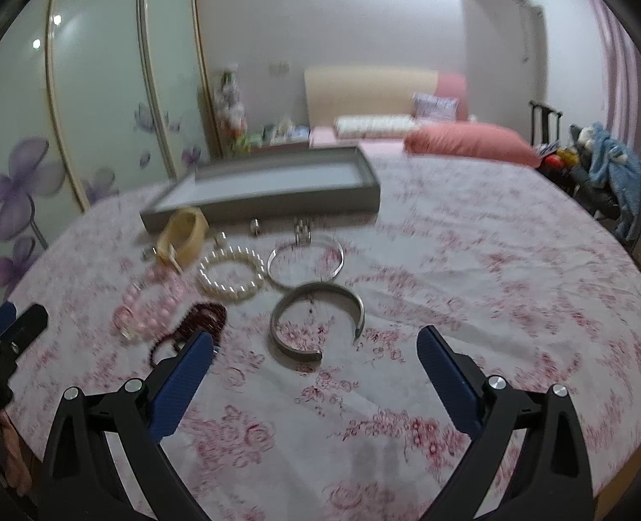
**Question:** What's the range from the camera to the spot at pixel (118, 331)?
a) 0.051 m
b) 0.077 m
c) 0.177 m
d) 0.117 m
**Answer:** c

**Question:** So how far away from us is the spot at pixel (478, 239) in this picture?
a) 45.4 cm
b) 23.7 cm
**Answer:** b

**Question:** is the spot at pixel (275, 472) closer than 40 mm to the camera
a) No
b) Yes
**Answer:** a

